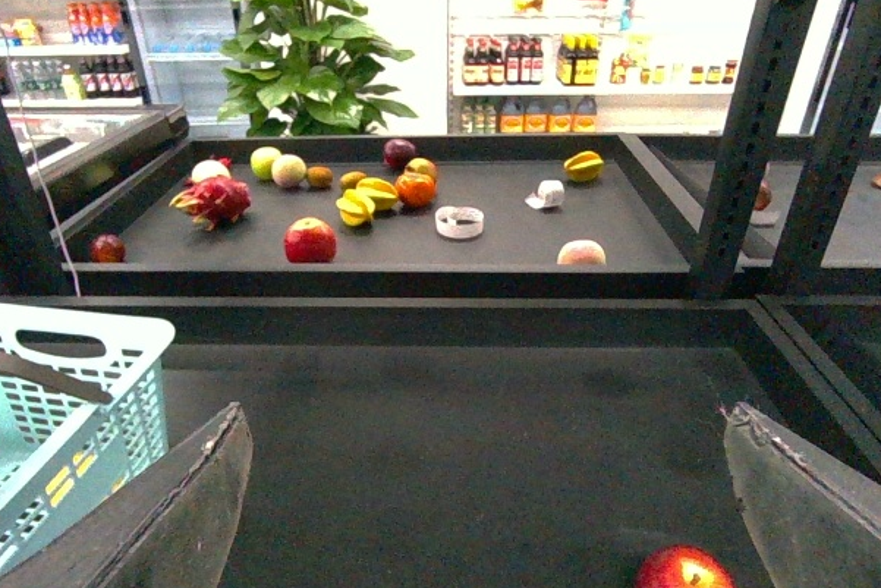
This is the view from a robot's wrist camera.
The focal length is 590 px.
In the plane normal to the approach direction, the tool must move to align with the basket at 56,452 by 28.6cm left and 25.4cm down.
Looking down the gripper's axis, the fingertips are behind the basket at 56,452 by 23.5cm.
